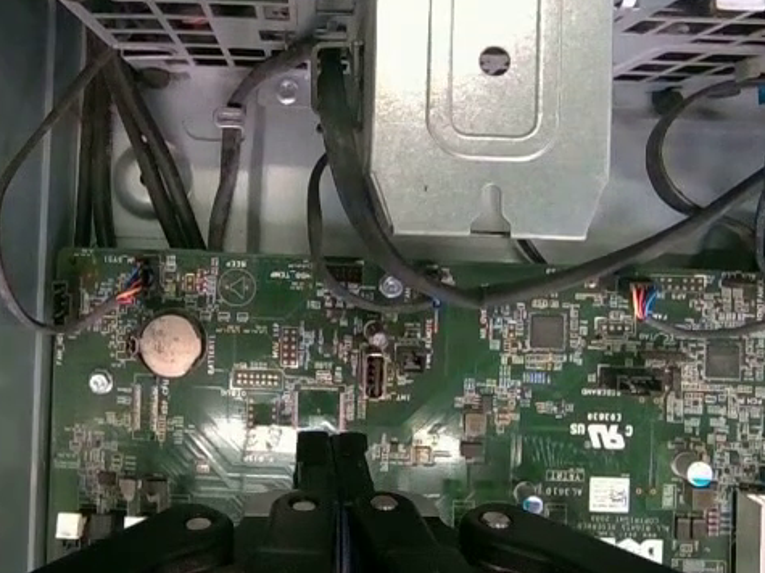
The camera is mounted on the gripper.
Question: Dragging both straight at the camera, does the metal drive cage at (x=490, y=58) reach it before the coin battery at (x=168, y=343)?
Answer: Yes

Question: Which horizontal direction in the camera image points from the coin battery at (x=168, y=343) toward the metal drive cage at (x=490, y=58): left or right?
Answer: Right

Question: Sorting items by how far they are from the camera, farthest first, does the coin battery at (x=168, y=343) come after the metal drive cage at (x=490, y=58)?
Answer: No

Question: After applying np.flipud to the image, which would appear lower, the coin battery at (x=168, y=343) or the metal drive cage at (x=490, y=58)?
Answer: The metal drive cage

Question: Suppose the robot wants the board at (x=541, y=383) dead centre in its view. Should it rotate the camera left or right?
Answer: Right

Question: Which image direction, left or right, takes a centred tool toward the coin battery at (x=168, y=343)?
Answer: Left

